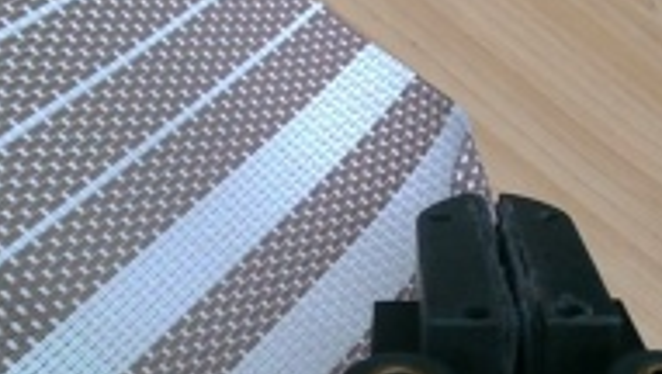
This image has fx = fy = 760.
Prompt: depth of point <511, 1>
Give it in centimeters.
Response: I'd estimate 31.4 centimeters.

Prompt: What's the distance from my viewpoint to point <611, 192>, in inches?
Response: Estimated at 11.0 inches.

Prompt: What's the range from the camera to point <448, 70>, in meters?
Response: Looks like 0.287 meters.

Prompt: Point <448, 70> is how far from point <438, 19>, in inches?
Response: Estimated: 1.0 inches.

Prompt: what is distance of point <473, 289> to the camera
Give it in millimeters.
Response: Looks like 86 millimeters.

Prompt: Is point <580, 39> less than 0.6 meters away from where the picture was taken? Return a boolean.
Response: True

